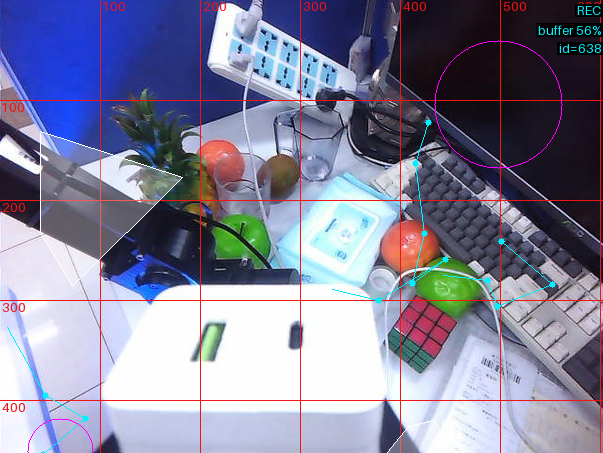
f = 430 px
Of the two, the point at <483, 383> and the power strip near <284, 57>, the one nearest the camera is the point at <483, 383>.
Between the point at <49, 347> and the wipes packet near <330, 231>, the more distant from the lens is the point at <49, 347>.
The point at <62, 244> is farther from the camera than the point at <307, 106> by 35 inches.
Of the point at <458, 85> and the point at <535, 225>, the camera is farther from the point at <535, 225>.
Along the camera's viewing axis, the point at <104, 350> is 53 inches out.
